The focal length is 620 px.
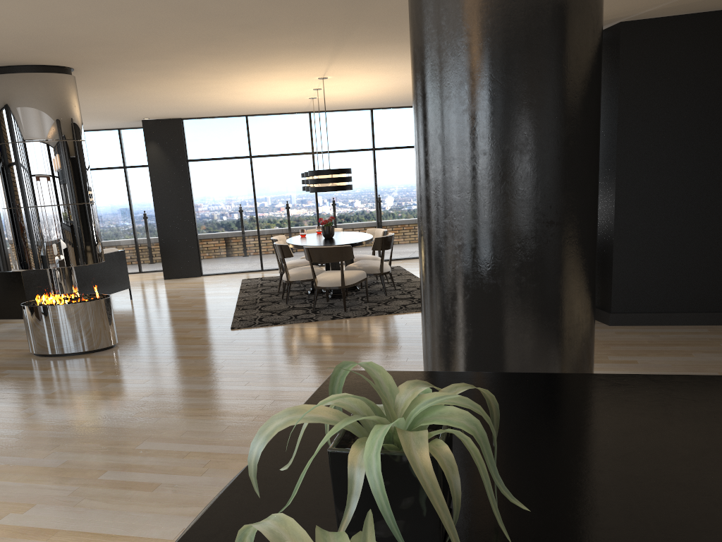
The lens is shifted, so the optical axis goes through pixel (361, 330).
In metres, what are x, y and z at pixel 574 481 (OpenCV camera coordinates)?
(0.34, 0.24, 0.99)

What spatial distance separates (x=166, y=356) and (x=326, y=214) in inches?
236

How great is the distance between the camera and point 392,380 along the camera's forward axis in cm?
89

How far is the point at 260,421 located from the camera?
13.8 feet

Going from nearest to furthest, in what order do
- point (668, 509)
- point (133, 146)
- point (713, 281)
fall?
1. point (668, 509)
2. point (713, 281)
3. point (133, 146)

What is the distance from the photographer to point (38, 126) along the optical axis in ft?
18.9

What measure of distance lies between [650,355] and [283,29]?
13.0ft

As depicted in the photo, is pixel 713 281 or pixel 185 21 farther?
pixel 713 281

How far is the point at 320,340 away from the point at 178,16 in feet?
10.2

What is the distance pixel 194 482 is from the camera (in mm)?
3409

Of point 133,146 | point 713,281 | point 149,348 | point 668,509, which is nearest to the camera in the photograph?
point 668,509

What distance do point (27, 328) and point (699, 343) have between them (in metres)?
6.35

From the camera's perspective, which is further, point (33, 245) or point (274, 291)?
point (274, 291)

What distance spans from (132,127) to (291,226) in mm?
3574

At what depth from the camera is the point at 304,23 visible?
15.8 feet

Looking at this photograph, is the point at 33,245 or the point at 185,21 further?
the point at 33,245

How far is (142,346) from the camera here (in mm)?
6495

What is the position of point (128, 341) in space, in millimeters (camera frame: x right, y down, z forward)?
(-2506, 121, 6714)

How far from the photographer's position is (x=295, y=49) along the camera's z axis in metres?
5.70

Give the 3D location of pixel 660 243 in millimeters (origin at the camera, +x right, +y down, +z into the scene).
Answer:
(2791, -809, 5805)

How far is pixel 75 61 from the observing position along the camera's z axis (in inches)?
220

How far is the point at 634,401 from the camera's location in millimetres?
1304

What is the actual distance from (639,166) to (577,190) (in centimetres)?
373
